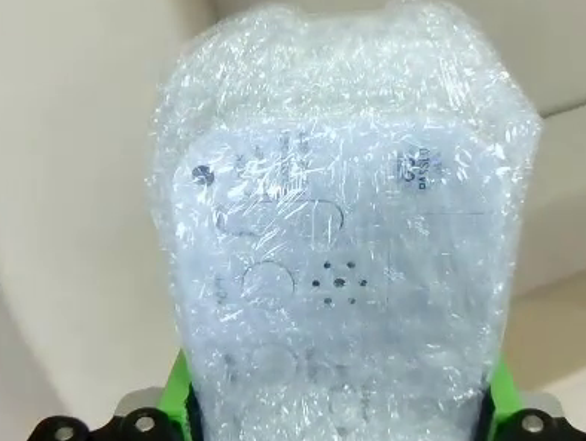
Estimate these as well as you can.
(1) Estimate the real-world distance between point (149, 125) and point (165, 376).
a) 119 millimeters
b) 55 millimeters
c) 25 millimeters
Solution: a
(2) Let me check the distance from point (289, 233) to point (317, 401).
a) 41 millimeters
b) 88 millimeters
c) 405 millimeters
d) 189 millimeters
Solution: a
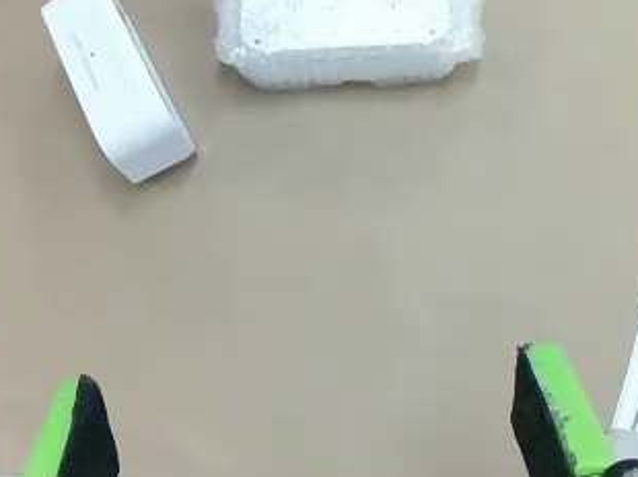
(3) Estimate the real-world distance between point (344, 305) and point (509, 91).
a) 86 millimeters
b) 395 millimeters
c) 184 millimeters
Solution: c
(4) Let me check the distance from point (266, 105) to point (17, 62).
a) 143 millimeters
b) 101 millimeters
c) 202 millimeters
d) 72 millimeters
Solution: c
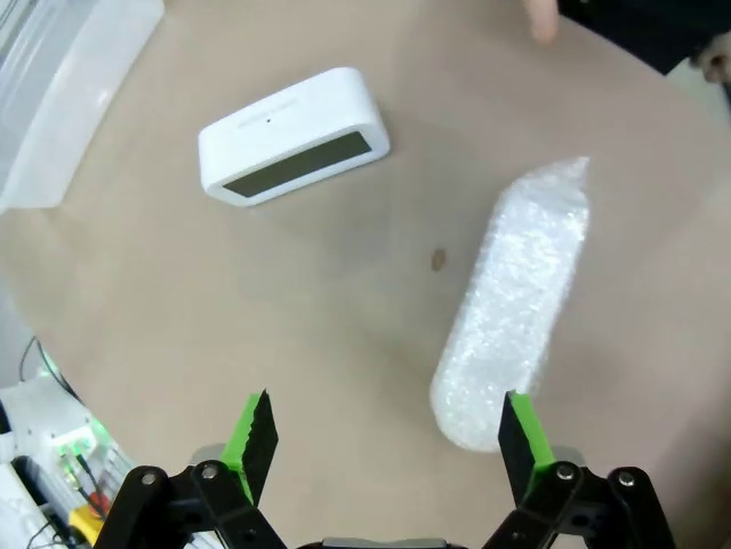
(5) Estimate the real-world distance between point (599, 187) and point (291, 470).
a) 341 millimeters
b) 668 millimeters
c) 174 millimeters
Solution: a
(6) Let me check the distance from point (687, 444) to point (240, 193).
a) 831 millimeters
b) 1657 millimeters
c) 416 millimeters
Solution: c
